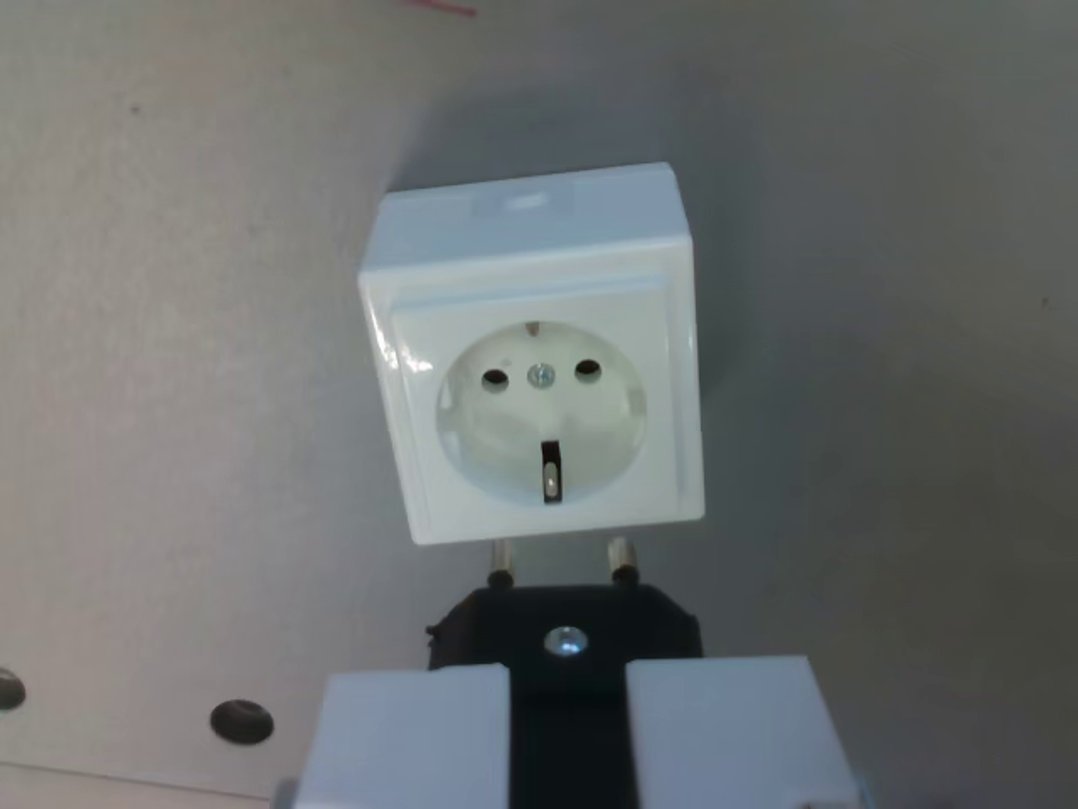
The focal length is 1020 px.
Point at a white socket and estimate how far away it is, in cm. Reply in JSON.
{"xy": [533, 327], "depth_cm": 18.5}
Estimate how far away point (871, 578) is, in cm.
27.0
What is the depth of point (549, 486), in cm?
20.0
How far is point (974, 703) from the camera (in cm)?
29.2
